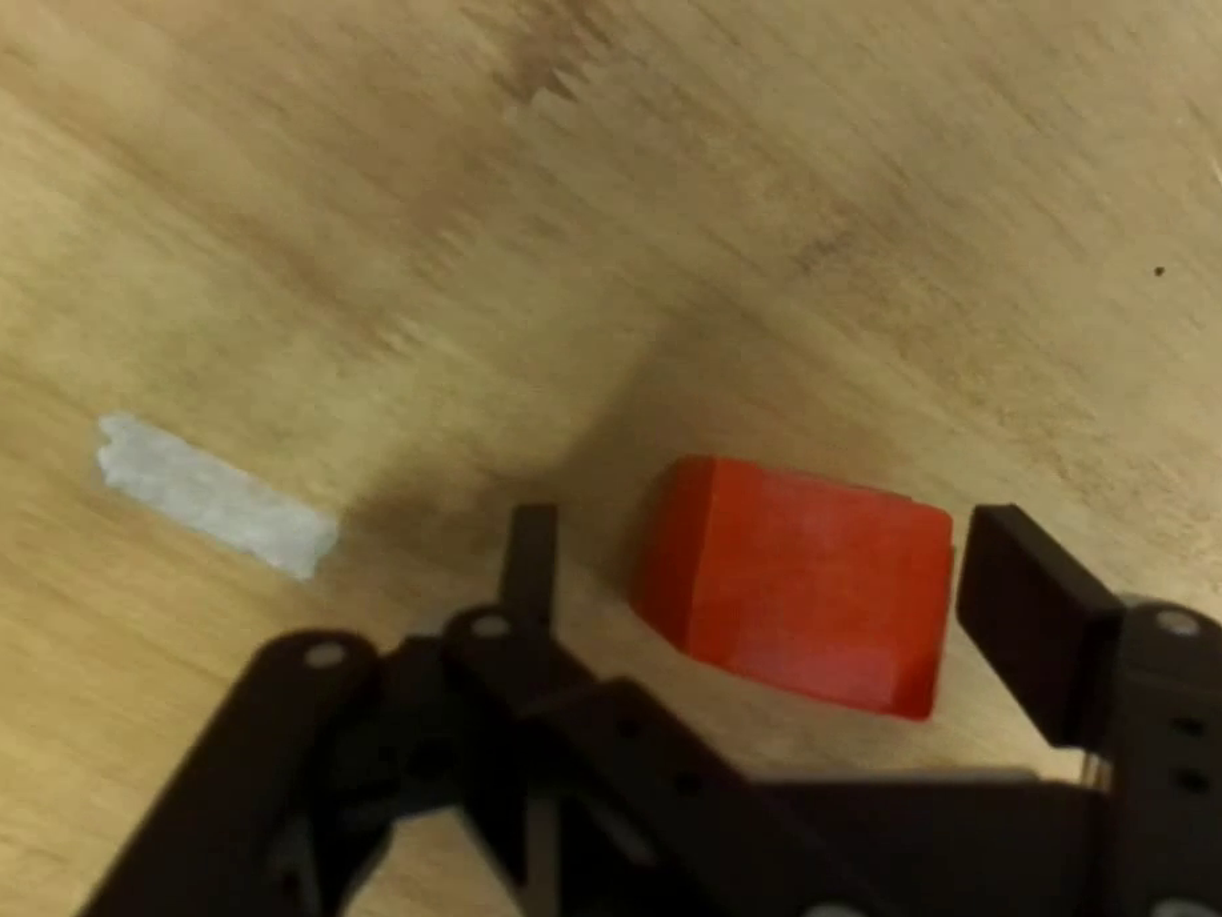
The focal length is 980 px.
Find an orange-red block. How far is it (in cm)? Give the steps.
Location: (796, 568)
Opposite edges: (647, 550), (947, 617)
Apparent span = sqrt((947 - 647)**2 + (617 - 550)**2) = 307 px
True span ~ 4.9 cm
Depth = focal length * true span / apparent span = 980 * 4.9 / 307 = 15.6 cm
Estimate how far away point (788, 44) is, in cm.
15.2
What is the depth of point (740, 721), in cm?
18.4
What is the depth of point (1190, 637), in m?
0.118
